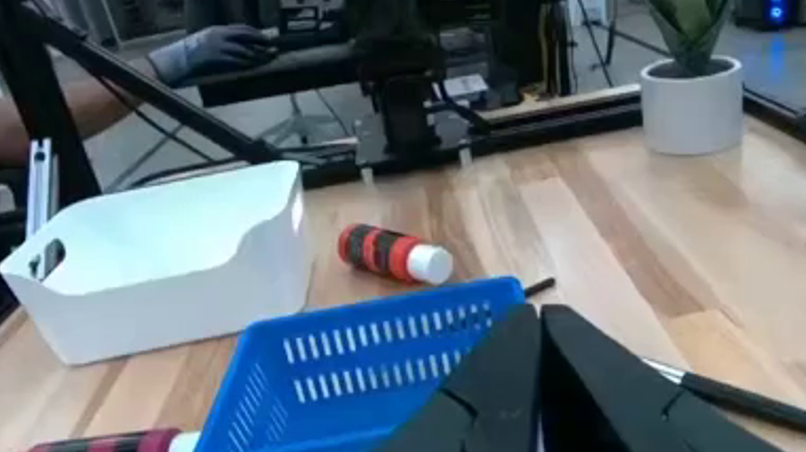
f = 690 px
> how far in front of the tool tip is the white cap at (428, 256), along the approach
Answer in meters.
0.350
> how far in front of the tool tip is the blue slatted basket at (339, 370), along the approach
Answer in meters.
0.236
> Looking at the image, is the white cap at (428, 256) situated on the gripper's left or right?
left
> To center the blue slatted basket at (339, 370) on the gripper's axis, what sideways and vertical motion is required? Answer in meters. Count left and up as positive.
(0.088, -0.162)
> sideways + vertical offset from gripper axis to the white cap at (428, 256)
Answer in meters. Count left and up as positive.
(0.044, -0.142)
